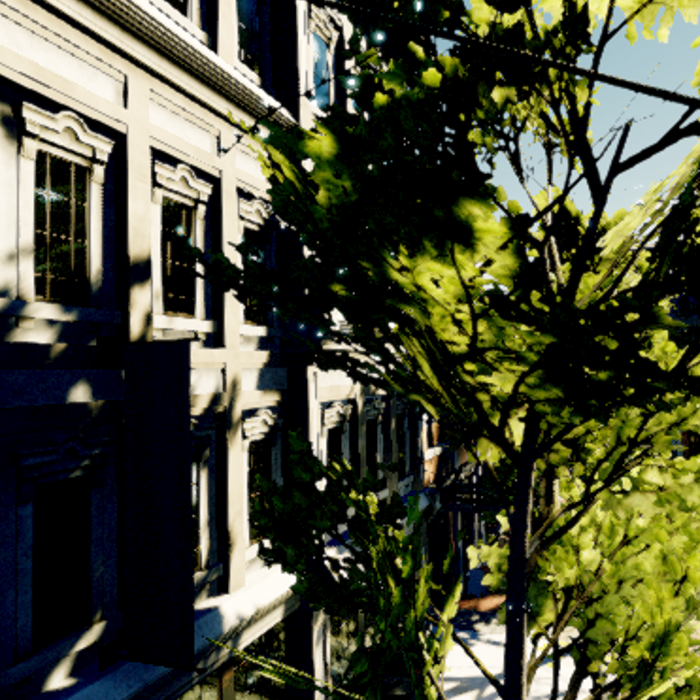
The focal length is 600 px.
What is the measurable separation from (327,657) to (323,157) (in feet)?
26.6

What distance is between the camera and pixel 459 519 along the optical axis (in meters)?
17.5

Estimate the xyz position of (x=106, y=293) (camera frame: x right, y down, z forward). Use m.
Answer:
(-2.46, -0.59, 6.28)

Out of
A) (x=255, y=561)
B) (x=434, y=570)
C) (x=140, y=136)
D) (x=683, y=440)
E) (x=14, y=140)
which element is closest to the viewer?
(x=14, y=140)

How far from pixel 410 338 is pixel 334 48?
27.2ft

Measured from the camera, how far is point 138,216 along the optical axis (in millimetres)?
6451

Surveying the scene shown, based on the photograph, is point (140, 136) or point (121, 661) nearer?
point (121, 661)

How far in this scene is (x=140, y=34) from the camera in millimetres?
6427

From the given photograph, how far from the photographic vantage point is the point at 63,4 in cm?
561

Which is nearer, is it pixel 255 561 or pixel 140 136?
pixel 140 136

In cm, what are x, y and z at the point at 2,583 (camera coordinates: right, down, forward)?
(-282, 190, 518)

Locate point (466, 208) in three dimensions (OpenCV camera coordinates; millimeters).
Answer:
(620, -746, 3107)

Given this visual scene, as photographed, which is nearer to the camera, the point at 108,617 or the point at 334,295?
the point at 334,295

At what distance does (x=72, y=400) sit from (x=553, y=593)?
18.3ft

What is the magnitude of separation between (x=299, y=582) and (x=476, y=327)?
4111 mm

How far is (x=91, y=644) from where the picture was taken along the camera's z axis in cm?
591

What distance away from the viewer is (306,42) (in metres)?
9.52

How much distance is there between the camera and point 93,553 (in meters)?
5.97

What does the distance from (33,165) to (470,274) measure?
4236mm

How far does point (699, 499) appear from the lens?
5.94 meters

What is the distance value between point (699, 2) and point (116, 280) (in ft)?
18.9

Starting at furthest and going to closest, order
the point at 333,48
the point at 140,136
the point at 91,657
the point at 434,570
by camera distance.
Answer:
1. the point at 434,570
2. the point at 333,48
3. the point at 140,136
4. the point at 91,657

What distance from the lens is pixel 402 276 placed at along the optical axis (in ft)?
12.9
